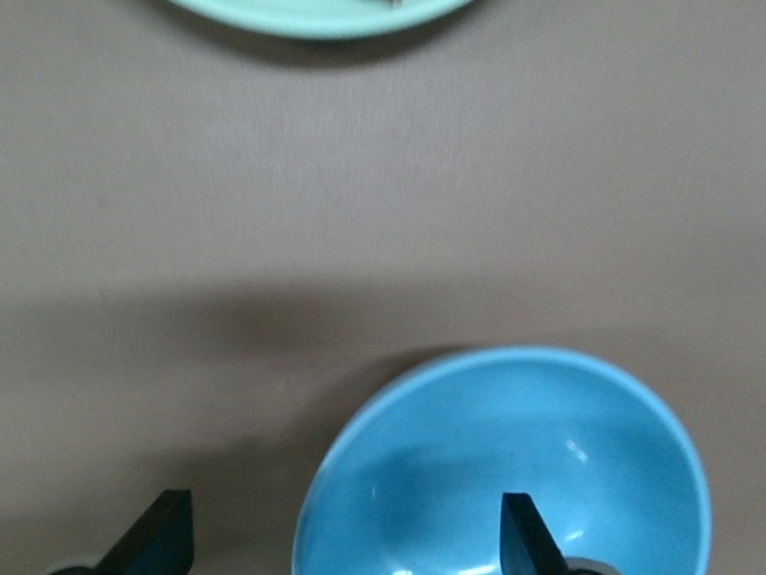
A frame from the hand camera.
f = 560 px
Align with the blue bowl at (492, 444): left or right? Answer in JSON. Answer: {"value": "right"}
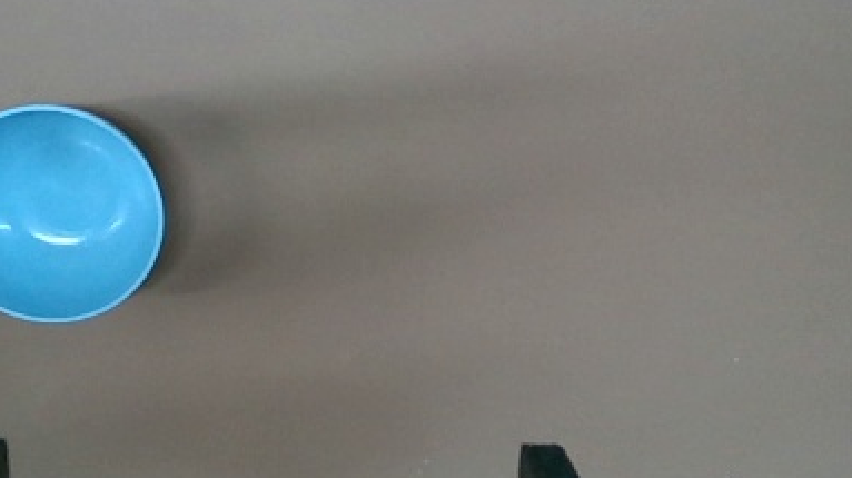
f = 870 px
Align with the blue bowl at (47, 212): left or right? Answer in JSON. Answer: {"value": "left"}
